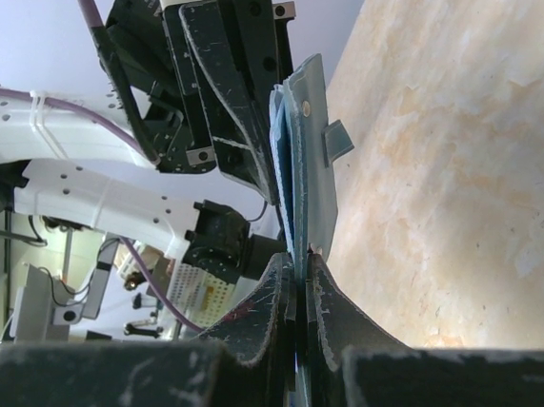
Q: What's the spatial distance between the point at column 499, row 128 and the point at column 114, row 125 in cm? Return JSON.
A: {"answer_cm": 31.2}
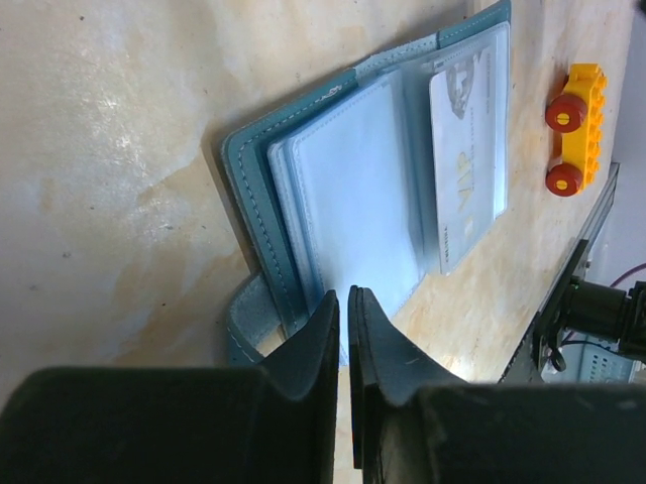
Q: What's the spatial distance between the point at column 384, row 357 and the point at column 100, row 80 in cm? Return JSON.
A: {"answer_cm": 8.0}
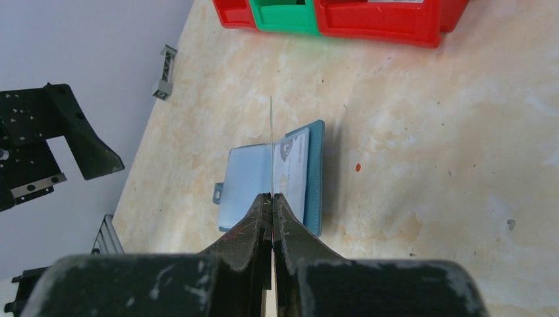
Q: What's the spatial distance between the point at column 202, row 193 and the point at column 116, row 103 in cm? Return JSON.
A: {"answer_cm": 44.3}
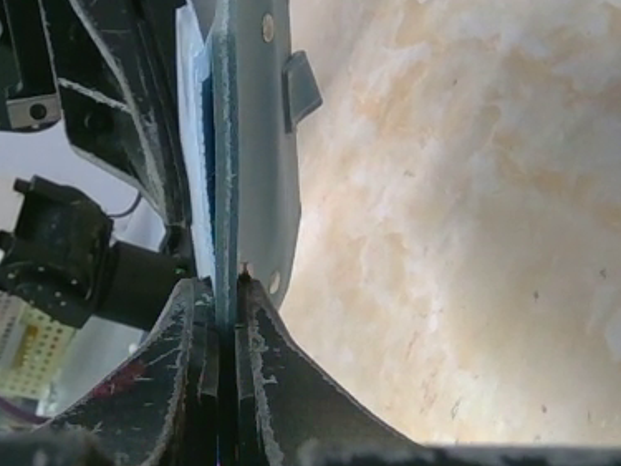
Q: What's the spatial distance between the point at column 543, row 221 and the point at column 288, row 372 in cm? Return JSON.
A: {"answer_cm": 17.0}
